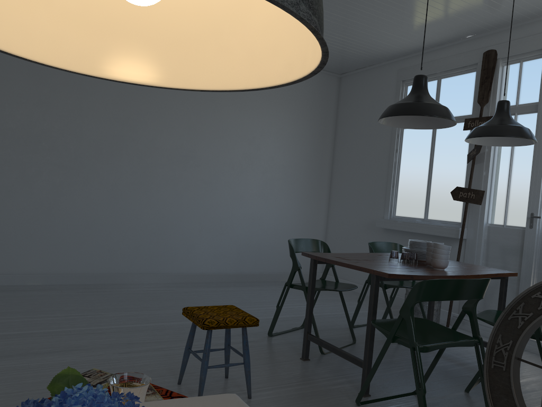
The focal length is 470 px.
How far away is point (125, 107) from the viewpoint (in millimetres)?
6508

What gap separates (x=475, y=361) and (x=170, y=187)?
456 cm

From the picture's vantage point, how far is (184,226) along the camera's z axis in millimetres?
7058

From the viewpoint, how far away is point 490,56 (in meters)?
5.74

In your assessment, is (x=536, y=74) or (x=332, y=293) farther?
(x=332, y=293)

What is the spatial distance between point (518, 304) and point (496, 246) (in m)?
3.07

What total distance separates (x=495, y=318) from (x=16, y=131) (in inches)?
225

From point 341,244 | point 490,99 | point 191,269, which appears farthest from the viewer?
point 341,244

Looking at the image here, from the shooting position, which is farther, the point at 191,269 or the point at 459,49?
the point at 191,269

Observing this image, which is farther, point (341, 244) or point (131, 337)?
point (341, 244)

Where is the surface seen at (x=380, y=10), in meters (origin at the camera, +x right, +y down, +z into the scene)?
(1.27, -2.35, 5.47)

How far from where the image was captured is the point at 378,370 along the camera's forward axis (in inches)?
158

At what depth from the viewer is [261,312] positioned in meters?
5.67

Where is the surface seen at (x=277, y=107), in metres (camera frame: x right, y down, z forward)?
(0.11, -1.72, 7.74)

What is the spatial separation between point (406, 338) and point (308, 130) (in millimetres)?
5577

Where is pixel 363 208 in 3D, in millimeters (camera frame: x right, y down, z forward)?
(1496, -65, 7604)

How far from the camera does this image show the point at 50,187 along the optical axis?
6.10 metres

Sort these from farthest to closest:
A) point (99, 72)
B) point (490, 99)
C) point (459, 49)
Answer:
point (459, 49) → point (490, 99) → point (99, 72)

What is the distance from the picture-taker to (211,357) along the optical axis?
3949mm

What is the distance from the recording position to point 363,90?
306 inches

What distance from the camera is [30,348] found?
378 centimetres

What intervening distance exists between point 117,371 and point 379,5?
4.63m

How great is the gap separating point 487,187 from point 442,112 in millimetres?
2368
